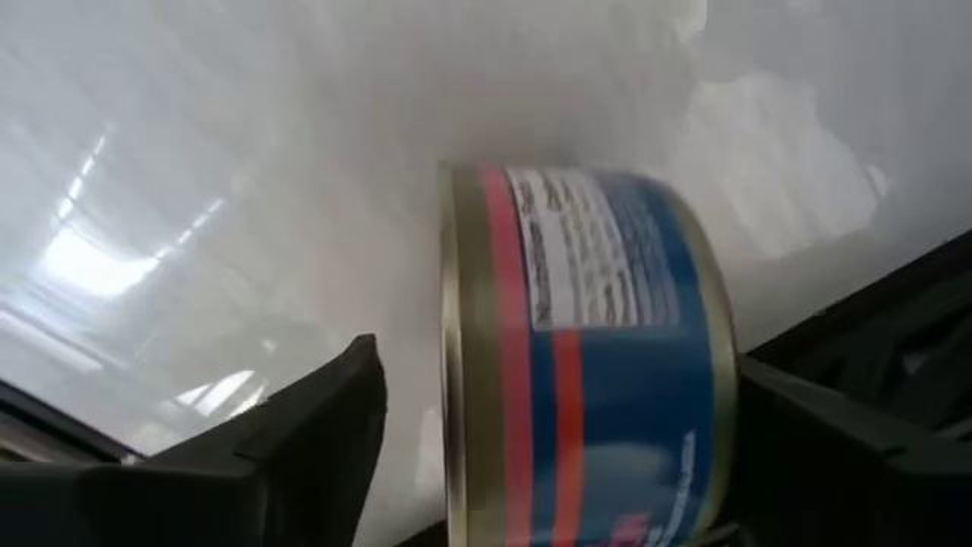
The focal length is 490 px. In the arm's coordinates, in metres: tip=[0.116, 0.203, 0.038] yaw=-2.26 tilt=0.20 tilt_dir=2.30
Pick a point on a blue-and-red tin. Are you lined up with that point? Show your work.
Blue-and-red tin: at (609, 350)
Where the gripper would land: (538, 358)
Error right in the picture ≈ 0.008 m
Error up in the picture ≈ 0.023 m
Picture right, in the arm's axes = (cos(yaw), sin(yaw)) = (cos(-2.26), sin(-2.26)) = (-0.636, -0.772)
Picture up, in the arm's axes = (-sin(yaw), cos(yaw)) = (0.772, -0.636)
Move = error right · picture right + error up · picture up = 0.008 · (-0.636, -0.772) + 0.023 · (0.772, -0.636) = (0.013, -0.021) m
Goal = tip + move = (0.116, 0.203) + (0.013, -0.021) = (0.129, 0.182) m
Length of the move = √(0.013² + (-0.021)²) = 0.025 m
Lined up (within 0.02 m)? 0.025 ≥ 0.02, so no
